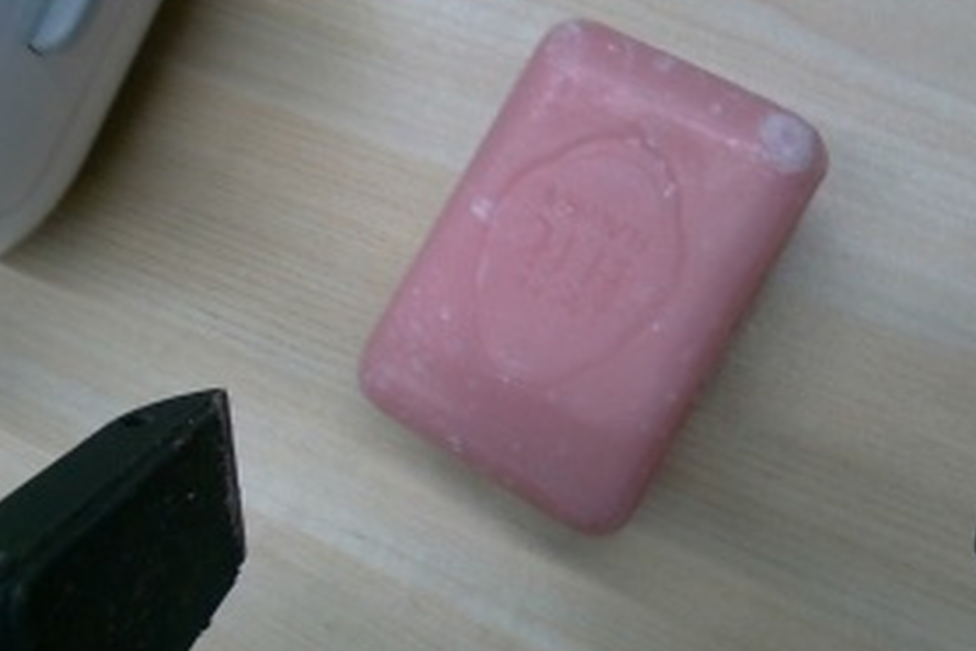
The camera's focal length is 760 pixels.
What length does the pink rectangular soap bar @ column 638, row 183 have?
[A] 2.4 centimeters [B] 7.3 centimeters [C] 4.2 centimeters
B
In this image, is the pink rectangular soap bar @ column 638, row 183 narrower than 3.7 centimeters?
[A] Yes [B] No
B
